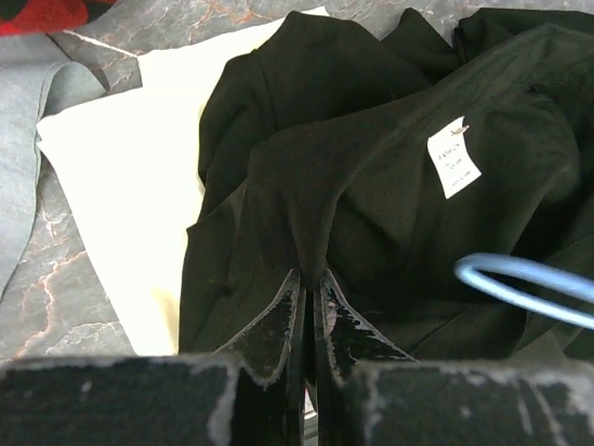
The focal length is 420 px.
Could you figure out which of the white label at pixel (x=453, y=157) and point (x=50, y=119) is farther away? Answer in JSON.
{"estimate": "point (x=50, y=119)"}
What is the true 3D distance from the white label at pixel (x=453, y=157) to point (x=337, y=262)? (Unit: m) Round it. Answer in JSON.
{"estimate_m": 0.09}
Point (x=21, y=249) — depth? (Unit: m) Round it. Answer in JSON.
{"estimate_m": 0.31}
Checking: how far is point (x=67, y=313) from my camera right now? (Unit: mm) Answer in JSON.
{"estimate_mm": 314}
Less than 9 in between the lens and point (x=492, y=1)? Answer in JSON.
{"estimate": false}
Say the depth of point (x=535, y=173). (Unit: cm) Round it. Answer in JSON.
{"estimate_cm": 22}
